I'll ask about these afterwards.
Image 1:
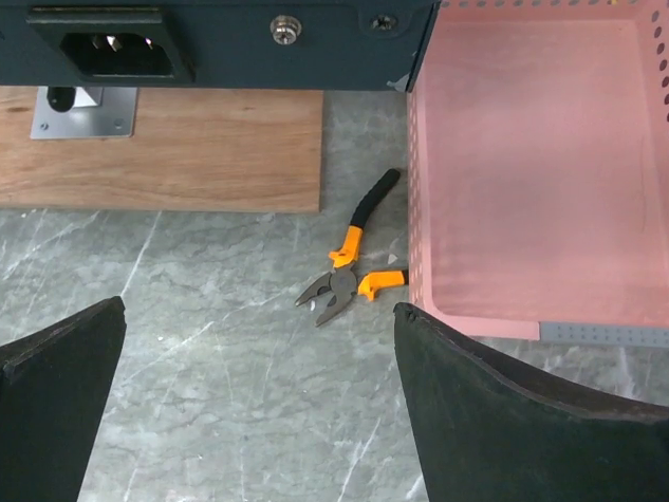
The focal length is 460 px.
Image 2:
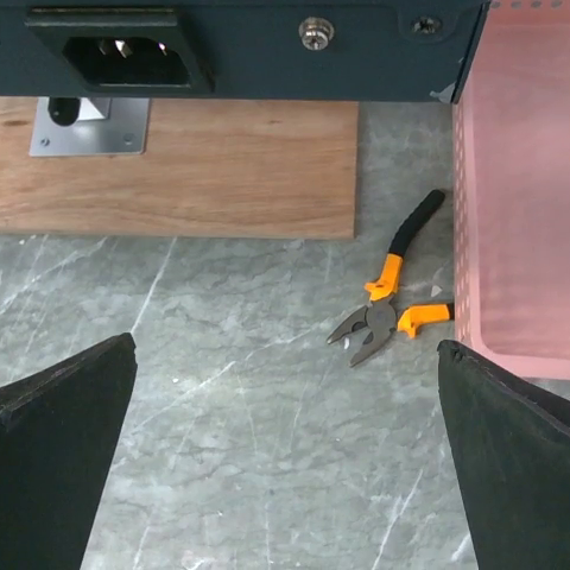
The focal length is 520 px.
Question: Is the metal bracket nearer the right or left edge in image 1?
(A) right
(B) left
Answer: B

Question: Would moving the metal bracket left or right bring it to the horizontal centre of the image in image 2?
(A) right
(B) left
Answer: A

